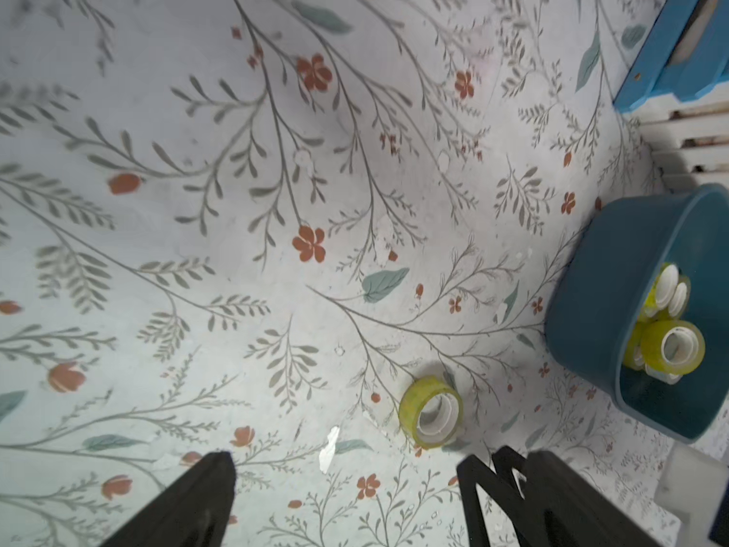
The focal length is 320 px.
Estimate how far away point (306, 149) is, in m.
0.159
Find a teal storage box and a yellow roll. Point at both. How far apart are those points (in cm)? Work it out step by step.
Teal storage box: at (636, 219), depth ≈ 23.2 cm
Yellow roll: at (671, 339), depth ≈ 31.7 cm
Offset in the image plane ≈ 13.8 cm
Depth offset = 31.7 − 23.2 = 8.5 cm
Distance = √(offset in the image plane² + depth offset²) = √(13.8² + 8.5²) = 16.2 cm
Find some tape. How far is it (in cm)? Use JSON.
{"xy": [431, 410], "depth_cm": 23.5}
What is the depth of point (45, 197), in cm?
12.2
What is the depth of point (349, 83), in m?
0.161
